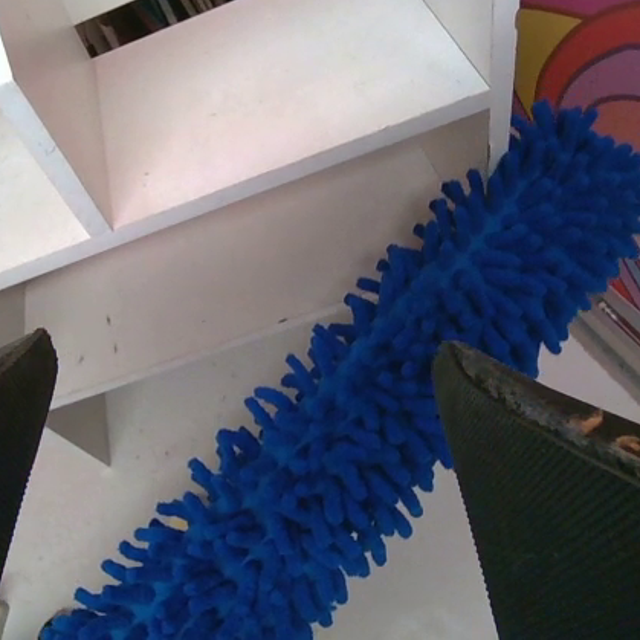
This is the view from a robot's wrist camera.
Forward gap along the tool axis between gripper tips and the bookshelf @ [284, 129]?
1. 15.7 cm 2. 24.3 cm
1
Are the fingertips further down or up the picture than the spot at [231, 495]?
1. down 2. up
2
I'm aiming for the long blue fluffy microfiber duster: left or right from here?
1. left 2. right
2
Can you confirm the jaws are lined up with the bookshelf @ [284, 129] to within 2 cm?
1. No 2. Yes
1
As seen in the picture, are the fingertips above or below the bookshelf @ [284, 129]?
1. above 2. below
2
